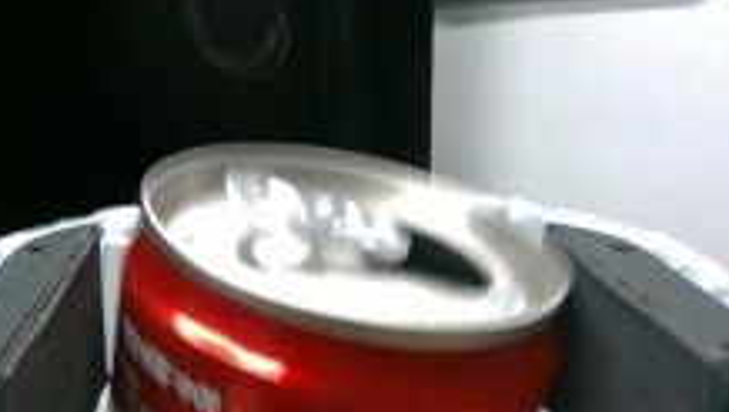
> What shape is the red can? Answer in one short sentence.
The red can is a cylinder with a round top.
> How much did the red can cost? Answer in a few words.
Can't tell from the photo.
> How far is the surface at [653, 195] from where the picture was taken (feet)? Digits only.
5.1
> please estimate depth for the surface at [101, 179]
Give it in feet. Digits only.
4.4
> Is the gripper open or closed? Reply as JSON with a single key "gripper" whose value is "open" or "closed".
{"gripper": "open"}
